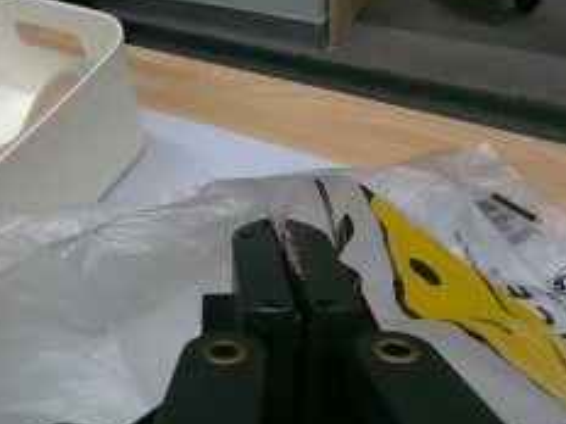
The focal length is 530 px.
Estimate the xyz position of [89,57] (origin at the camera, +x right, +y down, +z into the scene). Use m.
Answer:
(-0.137, -0.110, 0.363)

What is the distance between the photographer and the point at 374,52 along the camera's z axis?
4.959 feet

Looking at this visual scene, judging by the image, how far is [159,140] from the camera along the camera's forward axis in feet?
1.281

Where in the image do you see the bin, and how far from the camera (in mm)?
(74, 137), 296 mm

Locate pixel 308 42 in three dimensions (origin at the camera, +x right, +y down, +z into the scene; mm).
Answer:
(69, -488, 1553)

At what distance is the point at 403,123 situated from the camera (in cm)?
41.8

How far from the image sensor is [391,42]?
1533 millimetres

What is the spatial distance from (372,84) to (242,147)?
1.113 meters

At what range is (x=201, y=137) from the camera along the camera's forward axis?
39.1 cm

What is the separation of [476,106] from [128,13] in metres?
1.090

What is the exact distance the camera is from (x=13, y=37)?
0.390m

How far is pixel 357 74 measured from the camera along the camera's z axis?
1.454 meters

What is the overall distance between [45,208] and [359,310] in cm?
26.3

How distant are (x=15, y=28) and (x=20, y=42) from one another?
12mm

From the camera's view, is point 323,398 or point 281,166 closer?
point 323,398

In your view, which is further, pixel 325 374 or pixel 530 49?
pixel 530 49

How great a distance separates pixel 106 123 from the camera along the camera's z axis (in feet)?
1.051

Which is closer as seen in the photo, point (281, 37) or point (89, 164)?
point (89, 164)
